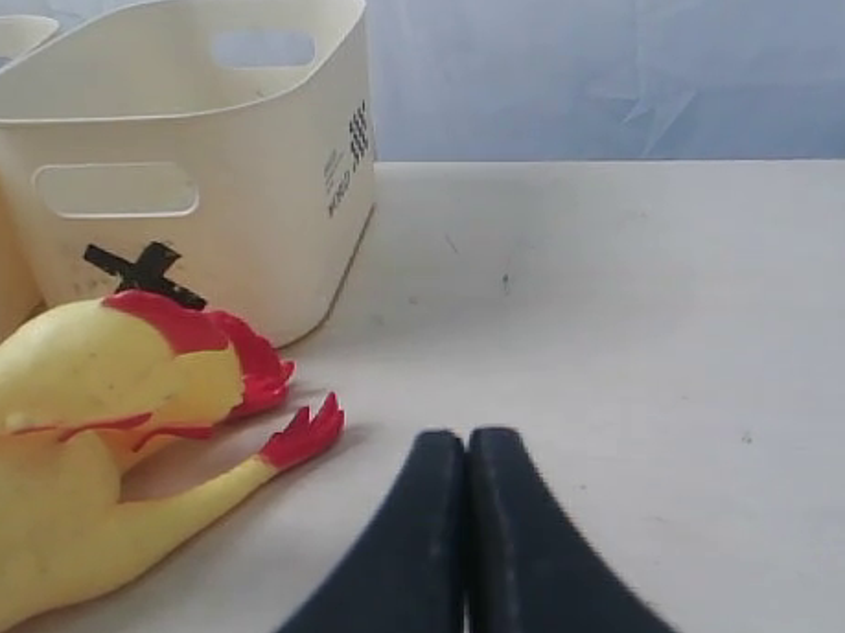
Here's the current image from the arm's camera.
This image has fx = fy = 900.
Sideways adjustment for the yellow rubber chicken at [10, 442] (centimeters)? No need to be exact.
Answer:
Probably 16 centimeters to the left.
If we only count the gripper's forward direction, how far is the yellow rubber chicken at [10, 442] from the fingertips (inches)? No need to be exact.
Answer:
The yellow rubber chicken at [10, 442]: 7 inches.
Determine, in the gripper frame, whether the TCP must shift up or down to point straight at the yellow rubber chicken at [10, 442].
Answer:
Move down.
